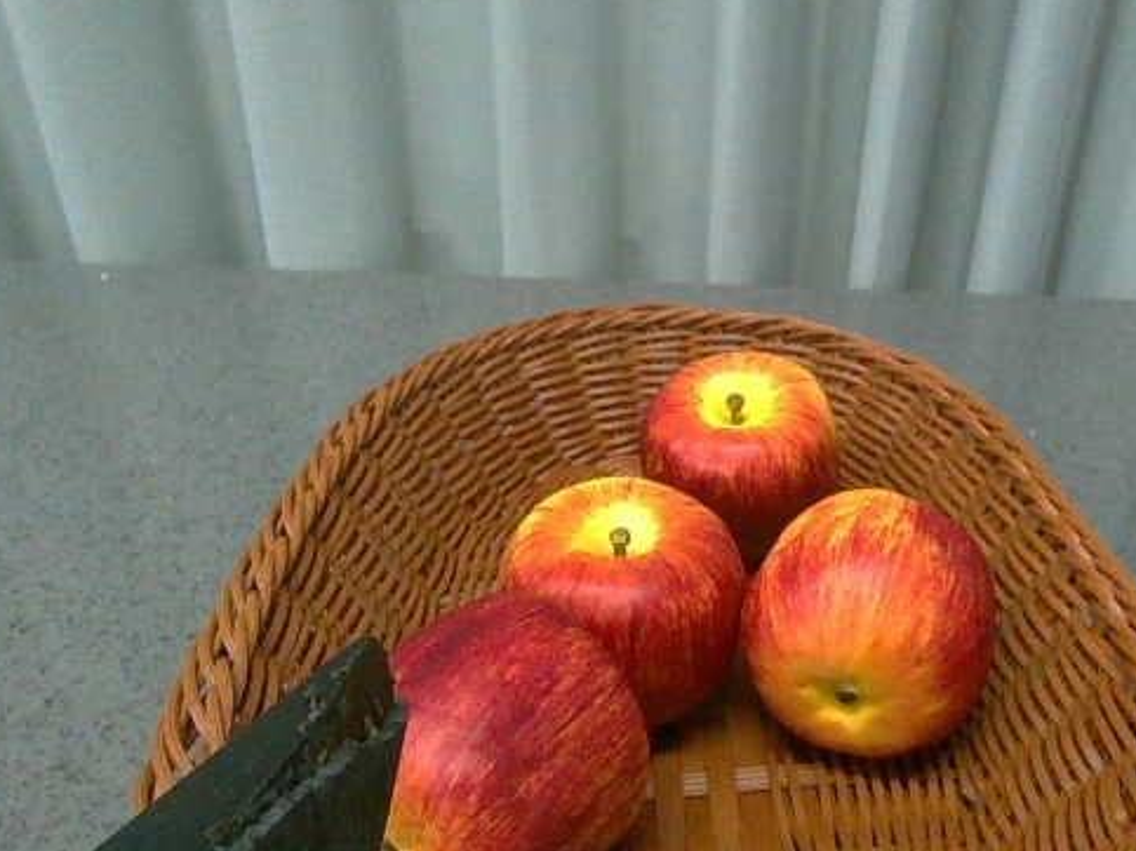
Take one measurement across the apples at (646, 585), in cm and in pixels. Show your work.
Real size ≈ 6.9 cm
Opposite edges: (551, 496), (731, 665)
Size in pixels = √((731 − 551)² + (665 − 496)²) = 247 px
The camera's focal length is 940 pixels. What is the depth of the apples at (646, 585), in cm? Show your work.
Distance = focal length × real size ÷ size in pixels = 940 × 6.9 ÷ 247 = 26.3 cm
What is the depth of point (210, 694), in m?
0.21
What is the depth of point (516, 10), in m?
0.55
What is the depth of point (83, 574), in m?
0.35
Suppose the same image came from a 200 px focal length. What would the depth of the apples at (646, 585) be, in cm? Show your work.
Distance = focal length × real size ÷ size in pixels = 200 × 6.9 ÷ 247 = 5.6 cm
